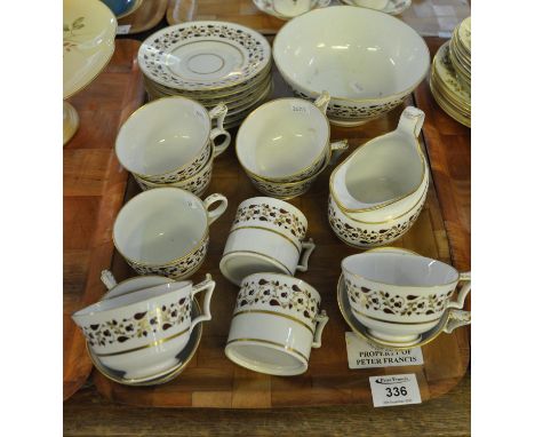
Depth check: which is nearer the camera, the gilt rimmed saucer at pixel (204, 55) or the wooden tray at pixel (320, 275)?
The wooden tray
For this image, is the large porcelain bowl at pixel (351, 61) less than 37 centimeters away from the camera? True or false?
False
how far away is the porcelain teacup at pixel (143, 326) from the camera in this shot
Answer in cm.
About 54.6 centimeters
